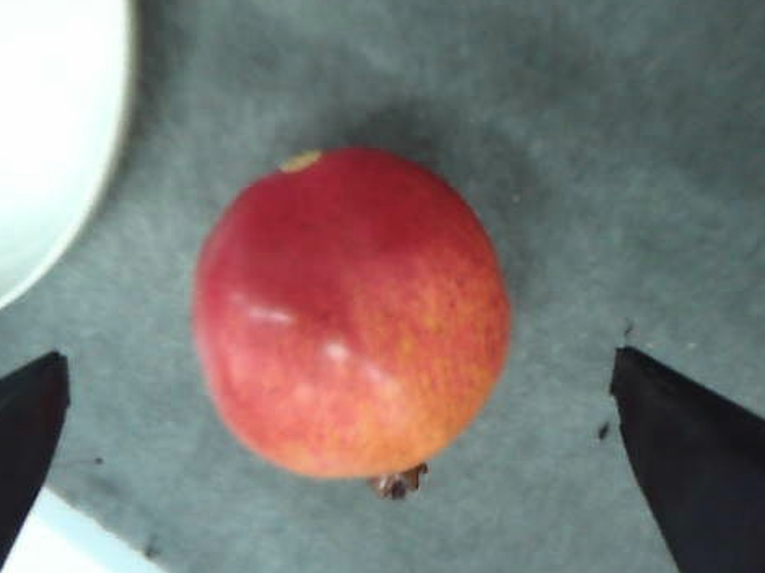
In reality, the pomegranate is 0.074 metres wide.
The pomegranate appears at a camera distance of 0.151 metres.
